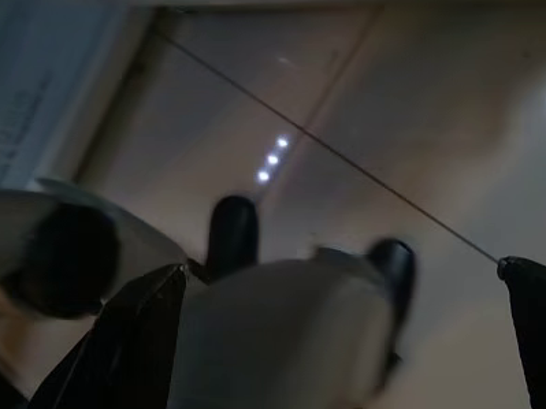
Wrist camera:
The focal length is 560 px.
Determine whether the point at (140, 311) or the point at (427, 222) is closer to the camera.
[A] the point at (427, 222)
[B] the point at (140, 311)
[B]
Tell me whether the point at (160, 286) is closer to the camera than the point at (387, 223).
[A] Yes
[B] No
[A]
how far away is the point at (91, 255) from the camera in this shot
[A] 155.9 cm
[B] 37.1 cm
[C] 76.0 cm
[B]
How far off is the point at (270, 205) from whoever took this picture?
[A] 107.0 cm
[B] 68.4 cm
[B]
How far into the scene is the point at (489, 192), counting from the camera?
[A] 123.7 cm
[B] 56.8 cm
[B]
